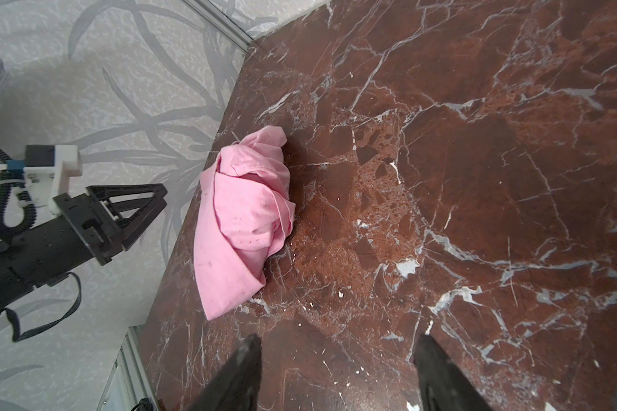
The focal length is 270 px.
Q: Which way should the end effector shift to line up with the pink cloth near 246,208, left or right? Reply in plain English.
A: Aligning the TCP with the pink cloth near 246,208 requires a shift to the left.
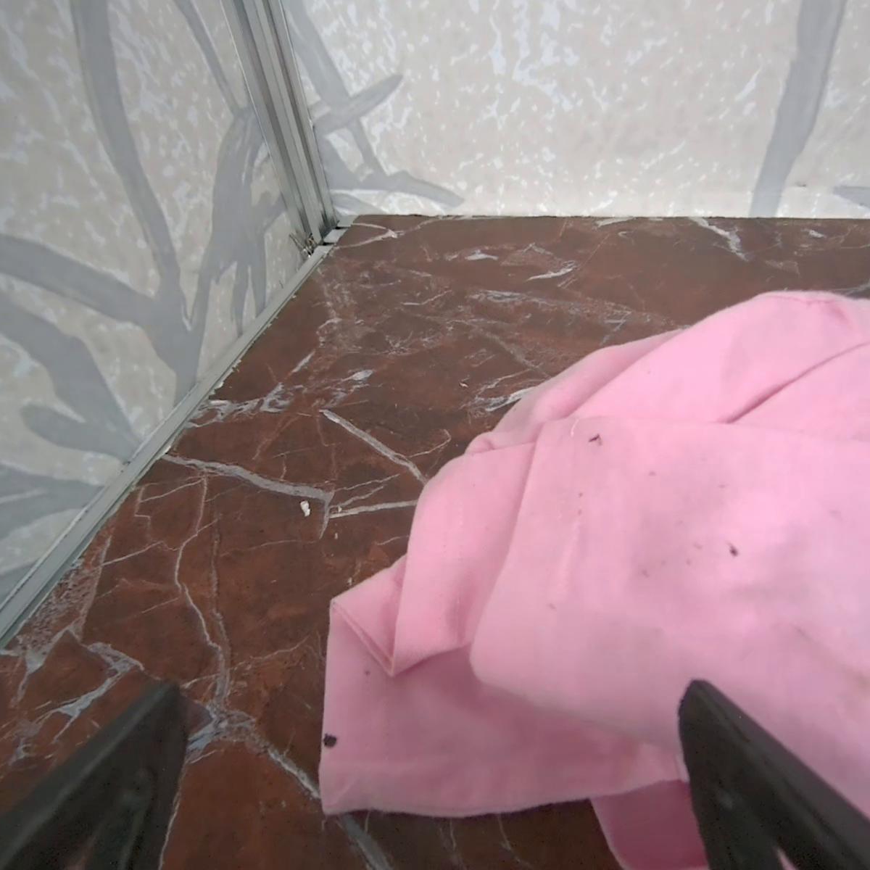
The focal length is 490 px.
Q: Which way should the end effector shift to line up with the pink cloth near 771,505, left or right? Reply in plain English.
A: Aligning the TCP with the pink cloth near 771,505 requires a shift to the right.
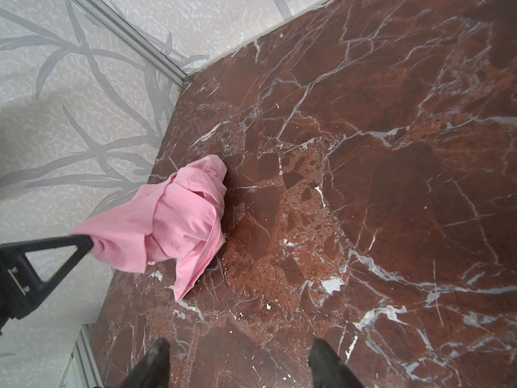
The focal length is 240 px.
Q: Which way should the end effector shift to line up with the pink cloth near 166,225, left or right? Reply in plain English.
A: Aligning the TCP with the pink cloth near 166,225 requires a shift to the left.
